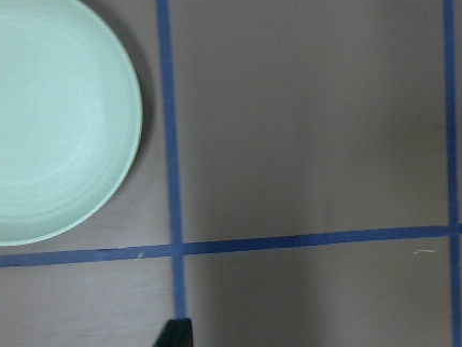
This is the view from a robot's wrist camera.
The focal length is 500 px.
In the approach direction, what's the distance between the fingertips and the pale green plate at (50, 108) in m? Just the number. 0.241
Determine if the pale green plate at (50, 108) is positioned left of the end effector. yep
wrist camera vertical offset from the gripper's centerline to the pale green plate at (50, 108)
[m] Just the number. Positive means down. -0.066
